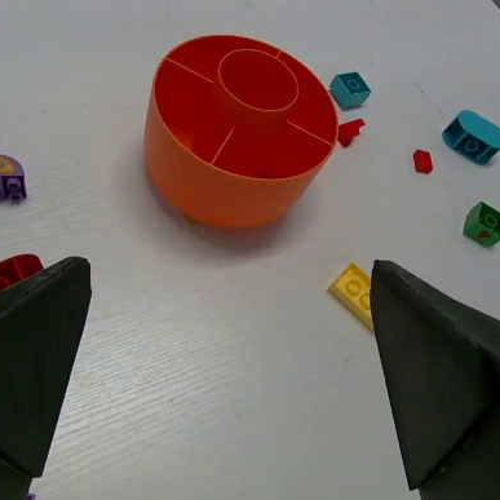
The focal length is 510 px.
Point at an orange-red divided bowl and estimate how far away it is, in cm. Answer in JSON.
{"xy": [243, 122], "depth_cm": 36.5}
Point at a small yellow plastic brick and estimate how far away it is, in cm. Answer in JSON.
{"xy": [352, 287], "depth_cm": 43.7}
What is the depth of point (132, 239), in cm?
40.9
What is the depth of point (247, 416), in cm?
36.3
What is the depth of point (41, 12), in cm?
51.0
